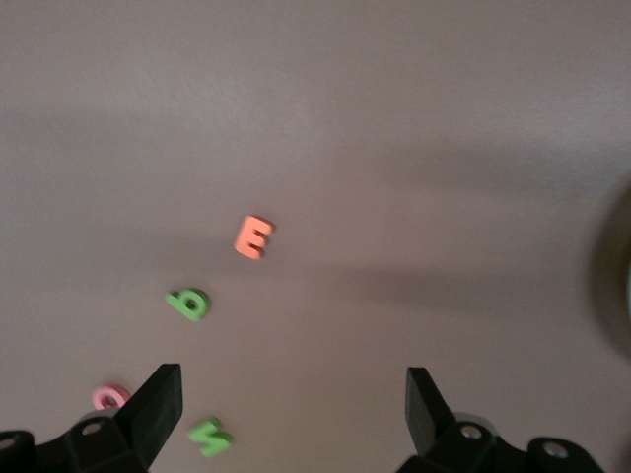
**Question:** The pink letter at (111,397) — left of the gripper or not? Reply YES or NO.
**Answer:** YES

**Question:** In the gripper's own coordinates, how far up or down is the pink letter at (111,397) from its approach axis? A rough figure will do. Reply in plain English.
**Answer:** In the gripper's frame, the pink letter at (111,397) sits relative to its pointing line, up or down, at 105 mm down.

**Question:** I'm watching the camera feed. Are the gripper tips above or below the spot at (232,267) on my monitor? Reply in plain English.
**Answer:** The gripper tips appear below the spot at (232,267) in the frame.

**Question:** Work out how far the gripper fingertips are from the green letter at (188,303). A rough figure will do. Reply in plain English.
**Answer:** The green letter at (188,303) lies roughly 190 mm from the fingertips.

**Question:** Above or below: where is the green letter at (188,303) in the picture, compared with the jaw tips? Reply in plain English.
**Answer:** In the picture, the green letter at (188,303) is above the jaw tips.

